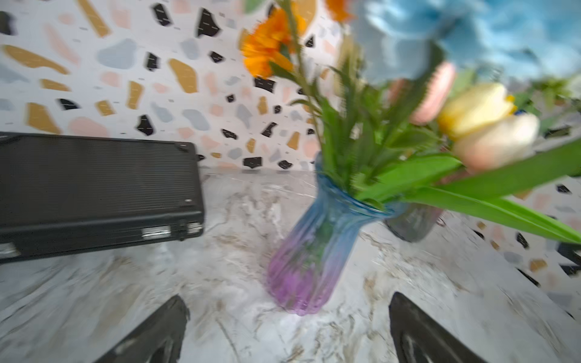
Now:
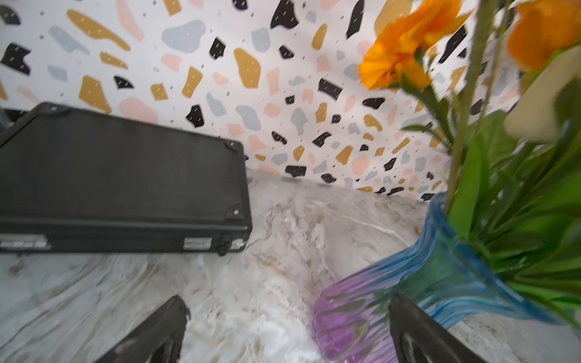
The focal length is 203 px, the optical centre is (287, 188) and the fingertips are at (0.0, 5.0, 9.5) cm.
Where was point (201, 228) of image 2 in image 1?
[157, 217]
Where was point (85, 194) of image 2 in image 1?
[46, 204]
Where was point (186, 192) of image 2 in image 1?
[141, 190]
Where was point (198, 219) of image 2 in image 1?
[154, 210]
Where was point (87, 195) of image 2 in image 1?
[48, 205]
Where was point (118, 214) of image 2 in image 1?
[79, 216]
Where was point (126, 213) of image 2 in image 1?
[87, 214]
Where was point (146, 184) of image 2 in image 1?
[104, 189]
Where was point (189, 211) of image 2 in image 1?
[145, 205]
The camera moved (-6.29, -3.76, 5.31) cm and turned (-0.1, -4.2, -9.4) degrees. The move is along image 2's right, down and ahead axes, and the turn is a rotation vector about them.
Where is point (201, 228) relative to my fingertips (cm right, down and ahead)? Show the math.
Same point in image 1: (157, 217)
Lens distortion: small
Corrected for the turn = (157, 217) rotated by (0.1, 4.2, 9.4) degrees = (174, 196)
Parallax in y = 196 − 228 = -32 px
Pixels from centre = 196 − 188 = 8 px
Depth = (focal length × move down − pixels from centre × move ahead) ÷ parallax = (203 × (-3.76) − 8 × 5.31) ÷ (-32) = (-763.28 − 42.48) ÷ (-32) = -805.76 ÷ (-32) = 25.2 cm
Right of the camera ≈ -10.6 cm
Down from the camera ≈ 4.6 cm
Offset = (right, down, depth) − fingertips = (-10.6, 4.6, 25.2) − (0.0, 5.0, 9.5) = (-10.6, -0.4, 15.7) cm
If I closed now, would that point be between the fingertips? no
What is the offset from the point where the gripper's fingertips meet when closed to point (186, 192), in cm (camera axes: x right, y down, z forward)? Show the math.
Same point in image 1: (141, 190)
Lens distortion: small
Corrected for the turn = (141, 190) rotated by (0.1, 4.2, 9.4) degrees = (164, 168)
Parallax in y = 168 − 192 = -24 px
Pixels from centre = 168 − 188 = -20 px
Depth = (focal length × move down − pixels from centre × move ahead) ÷ parallax = (203 × (-3.76) − (-20) × 5.31) ÷ (-24) = (-763.28 − (-106.2)) ÷ (-24) = -657.08 ÷ (-24) = 27.4 cm
Right of the camera = (x − centre x) × depth ÷ focal length = (186 − 287) × 27.4 ÷ 203 = -13.6 cm
Down from the camera = (y − centre y) × depth ÷ focal length = (192 − 188) × 27.4 ÷ 203 = 0.5 cm
Offset = (right, down, depth) − fingertips = (-13.6, 0.5, 27.4) − (0.0, 5.0, 9.5) = (-13.6, -4.5, 17.9) cm
If I closed now, would that point be between the fingertips? no
